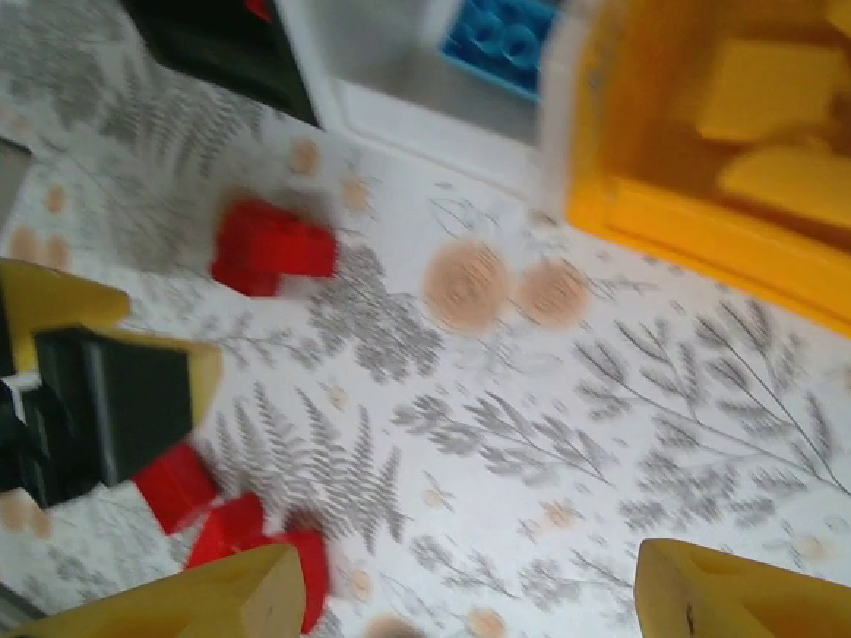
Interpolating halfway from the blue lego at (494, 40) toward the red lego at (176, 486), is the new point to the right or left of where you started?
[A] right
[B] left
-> B
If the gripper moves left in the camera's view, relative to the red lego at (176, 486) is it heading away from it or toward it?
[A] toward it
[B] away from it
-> A
